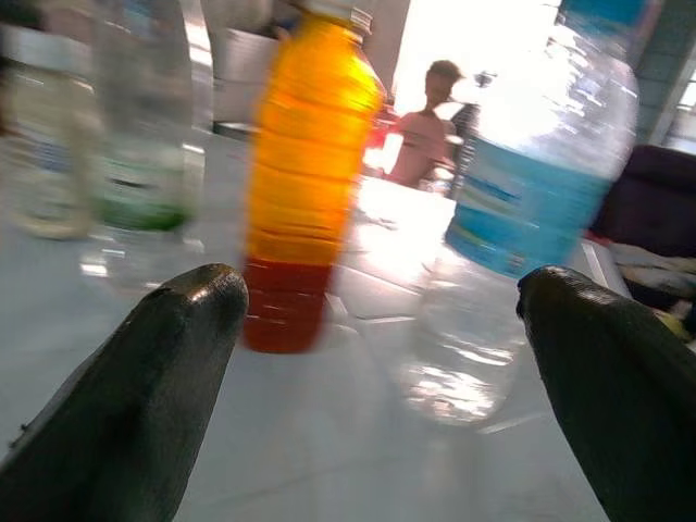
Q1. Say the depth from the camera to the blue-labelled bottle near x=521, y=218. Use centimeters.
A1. 18.6

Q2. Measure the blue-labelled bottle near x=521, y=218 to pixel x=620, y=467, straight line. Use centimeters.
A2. 13.1

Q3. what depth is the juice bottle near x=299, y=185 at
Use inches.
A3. 8.6

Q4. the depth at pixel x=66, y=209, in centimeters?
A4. 32.0

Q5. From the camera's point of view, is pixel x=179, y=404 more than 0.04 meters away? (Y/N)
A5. Y

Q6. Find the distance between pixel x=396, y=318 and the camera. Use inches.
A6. 12.9

